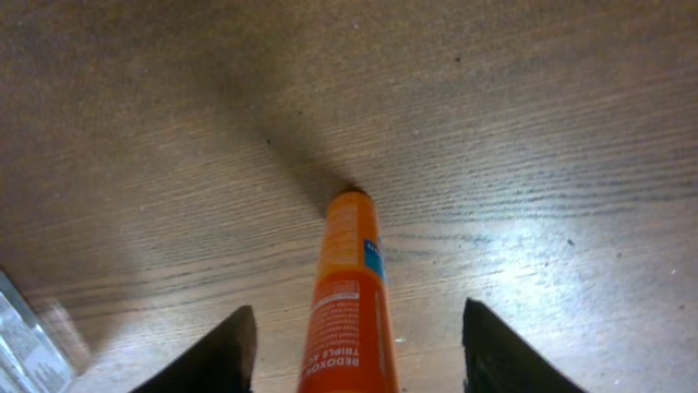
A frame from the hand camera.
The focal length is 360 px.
From the look of it, point (157, 205) is 19.6cm from the camera.
From the camera's viewpoint, the farther of point (65, 280) and point (544, 49) is point (65, 280).
Point (392, 91) sits 17.0cm from the camera.
The distance from the camera to point (244, 138) is 18.0cm.
